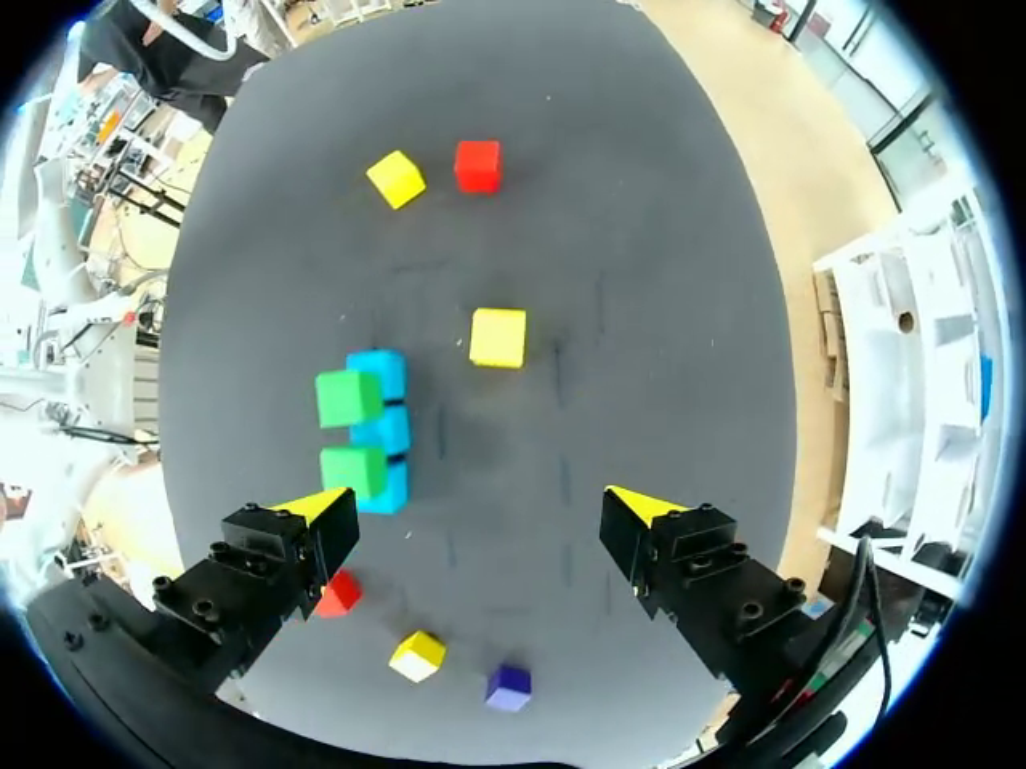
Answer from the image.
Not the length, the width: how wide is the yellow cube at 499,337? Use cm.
About 3.4 cm
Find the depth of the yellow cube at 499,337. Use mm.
About 202 mm
